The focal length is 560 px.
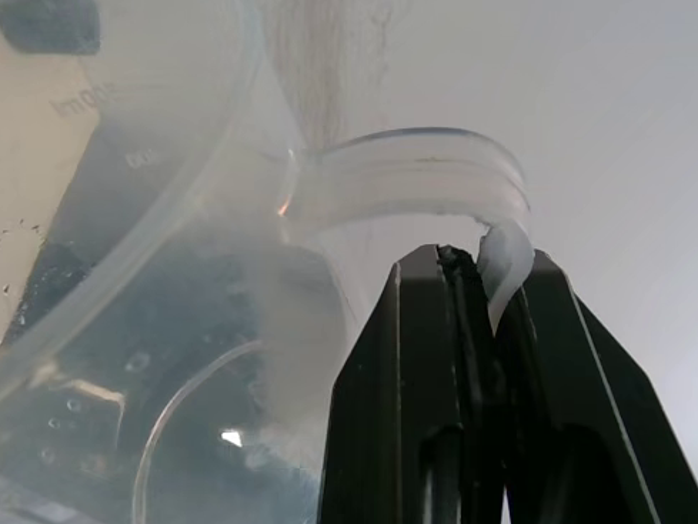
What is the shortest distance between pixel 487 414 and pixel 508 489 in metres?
0.011

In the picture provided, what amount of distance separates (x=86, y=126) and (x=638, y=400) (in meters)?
0.165

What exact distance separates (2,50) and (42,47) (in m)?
0.010

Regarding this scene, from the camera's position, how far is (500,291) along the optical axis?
70mm

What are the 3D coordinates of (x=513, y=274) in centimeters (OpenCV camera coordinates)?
(2.1, 0.2, 7.0)

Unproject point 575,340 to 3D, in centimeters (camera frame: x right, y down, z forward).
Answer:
(2.6, 0.9, 6.3)

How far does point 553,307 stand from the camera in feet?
0.218

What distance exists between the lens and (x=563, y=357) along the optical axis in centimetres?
6.0

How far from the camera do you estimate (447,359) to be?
2.47 inches

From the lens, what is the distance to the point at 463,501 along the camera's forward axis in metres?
0.062

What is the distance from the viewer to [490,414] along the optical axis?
61 millimetres

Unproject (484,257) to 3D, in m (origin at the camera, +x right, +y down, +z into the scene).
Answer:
(0.019, -0.001, 0.076)

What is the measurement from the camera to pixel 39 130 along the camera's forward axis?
170 millimetres

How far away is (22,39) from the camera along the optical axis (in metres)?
0.159

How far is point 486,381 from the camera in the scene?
0.063 m
